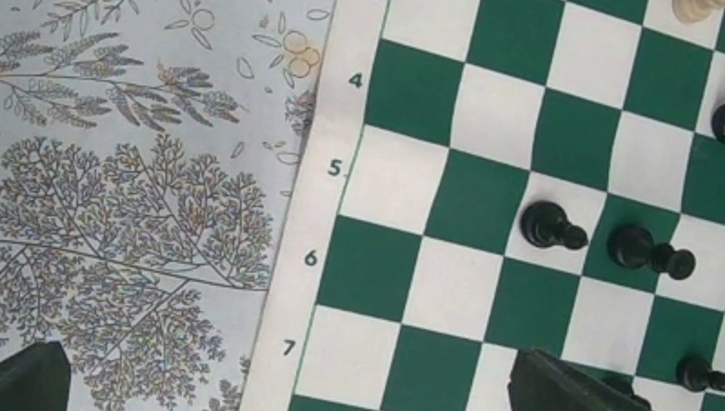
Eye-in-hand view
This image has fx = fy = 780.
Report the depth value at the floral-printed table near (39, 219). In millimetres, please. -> Its depth is about 285 mm.
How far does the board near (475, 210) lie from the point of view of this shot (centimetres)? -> Maybe 32.9 cm.
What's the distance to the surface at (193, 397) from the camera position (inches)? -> Around 11.8 in.
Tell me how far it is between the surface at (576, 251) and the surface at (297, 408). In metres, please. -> Just about 0.137 m.
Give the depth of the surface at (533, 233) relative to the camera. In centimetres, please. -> I'd say 33.0 cm.
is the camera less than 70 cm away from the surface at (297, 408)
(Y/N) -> Y.
